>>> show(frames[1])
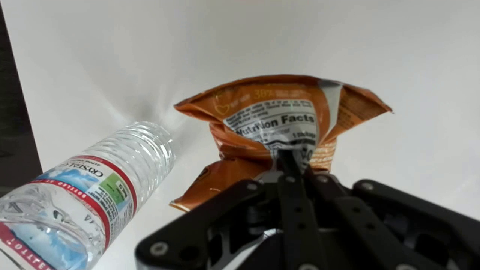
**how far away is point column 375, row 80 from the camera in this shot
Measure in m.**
0.247

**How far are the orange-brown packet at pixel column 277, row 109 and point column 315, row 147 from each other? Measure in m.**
0.027

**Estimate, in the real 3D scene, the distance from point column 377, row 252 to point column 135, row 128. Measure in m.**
0.230

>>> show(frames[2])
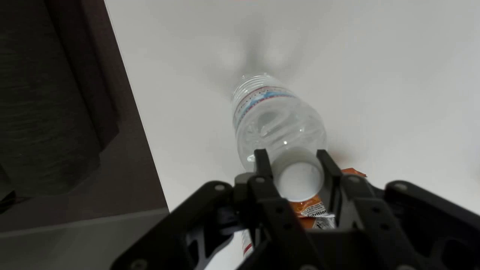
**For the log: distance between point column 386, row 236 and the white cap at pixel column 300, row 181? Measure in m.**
0.062

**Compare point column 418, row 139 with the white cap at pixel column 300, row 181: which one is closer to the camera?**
white cap at pixel column 300, row 181

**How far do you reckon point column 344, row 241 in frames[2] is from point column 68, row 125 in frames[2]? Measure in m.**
0.819

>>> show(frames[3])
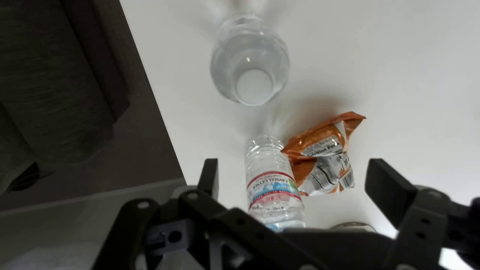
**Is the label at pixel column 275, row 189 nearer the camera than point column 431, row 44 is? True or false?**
true

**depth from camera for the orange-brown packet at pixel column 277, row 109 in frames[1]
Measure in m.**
0.143

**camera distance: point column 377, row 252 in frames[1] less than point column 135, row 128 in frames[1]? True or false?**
true

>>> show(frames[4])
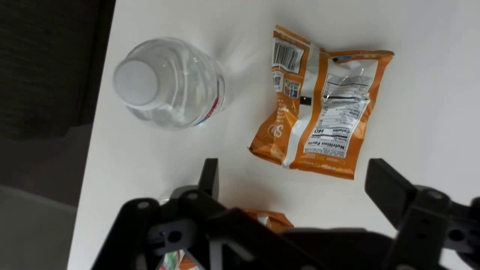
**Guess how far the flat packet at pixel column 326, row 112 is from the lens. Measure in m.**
0.321

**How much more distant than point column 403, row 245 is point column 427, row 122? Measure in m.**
0.242

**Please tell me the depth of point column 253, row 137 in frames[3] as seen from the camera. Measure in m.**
0.414

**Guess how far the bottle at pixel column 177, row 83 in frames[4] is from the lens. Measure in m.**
0.150

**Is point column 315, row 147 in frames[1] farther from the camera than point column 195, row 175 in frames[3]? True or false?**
false

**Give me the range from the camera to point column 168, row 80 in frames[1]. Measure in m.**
0.269

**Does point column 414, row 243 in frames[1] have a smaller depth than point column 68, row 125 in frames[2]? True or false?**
true

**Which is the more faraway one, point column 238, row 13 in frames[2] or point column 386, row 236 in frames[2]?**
point column 238, row 13 in frames[2]

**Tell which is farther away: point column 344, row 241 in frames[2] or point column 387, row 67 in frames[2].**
point column 387, row 67 in frames[2]

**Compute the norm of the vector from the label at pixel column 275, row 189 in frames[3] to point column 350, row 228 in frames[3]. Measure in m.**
0.299

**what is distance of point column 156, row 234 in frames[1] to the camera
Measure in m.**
0.092

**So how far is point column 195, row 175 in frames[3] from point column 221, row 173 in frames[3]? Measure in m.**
0.041

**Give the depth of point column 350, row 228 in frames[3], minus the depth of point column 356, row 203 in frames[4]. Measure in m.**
0.175

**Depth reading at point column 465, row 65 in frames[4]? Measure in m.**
0.305

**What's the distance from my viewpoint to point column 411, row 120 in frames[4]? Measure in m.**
0.321

